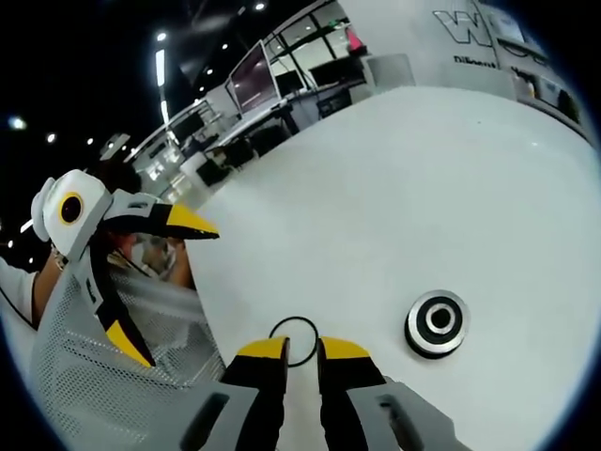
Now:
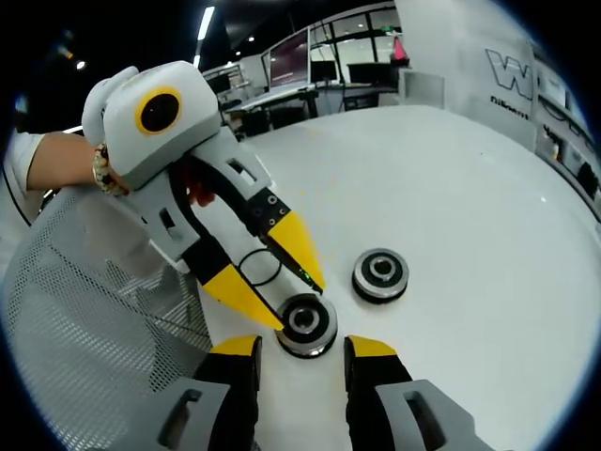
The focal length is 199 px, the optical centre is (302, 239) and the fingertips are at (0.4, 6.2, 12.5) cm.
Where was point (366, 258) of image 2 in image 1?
[420, 310]
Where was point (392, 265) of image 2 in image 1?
[450, 313]
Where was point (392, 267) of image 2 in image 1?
[451, 315]
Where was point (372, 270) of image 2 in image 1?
[429, 324]
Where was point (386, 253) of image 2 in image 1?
[441, 296]
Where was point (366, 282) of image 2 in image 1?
[424, 340]
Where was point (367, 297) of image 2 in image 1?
[427, 355]
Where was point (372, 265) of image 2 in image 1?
[428, 318]
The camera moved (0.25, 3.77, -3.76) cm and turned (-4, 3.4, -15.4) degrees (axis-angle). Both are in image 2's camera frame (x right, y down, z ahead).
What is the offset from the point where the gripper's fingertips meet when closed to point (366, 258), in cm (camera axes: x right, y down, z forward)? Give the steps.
Same point in image 1: (420, 310)
Lens distortion: too large to triangulate
Depth by eye ~ 14.5 cm
Right of the camera = (x - centre x) * depth / focal length = (366 - 302) * 14.5 / 199 = 4.7 cm
Down from the camera = (y - centre y) * depth / focal length = (258 - 239) * 14.5 / 199 = 1.4 cm
From the fingertips = (right, down, depth) - fingertips = (4.7, 1.4, 14.5) - (0.4, 6.2, 12.5) = (4.3, -4.8, 2.0) cm
Between the fingers? no
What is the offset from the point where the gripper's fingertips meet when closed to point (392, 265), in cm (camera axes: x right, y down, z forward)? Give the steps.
Same point in image 1: (450, 313)
Lens distortion: too large to triangulate
Depth by eye ~ 13.2 cm
Right of the camera ~ 6.4 cm
Down from the camera ~ 1.8 cm
From the fingertips = (right, down, depth) - fingertips = (6.4, 1.8, 13.2) - (0.4, 6.2, 12.5) = (6.0, -4.4, 0.7) cm
Between the fingers? no
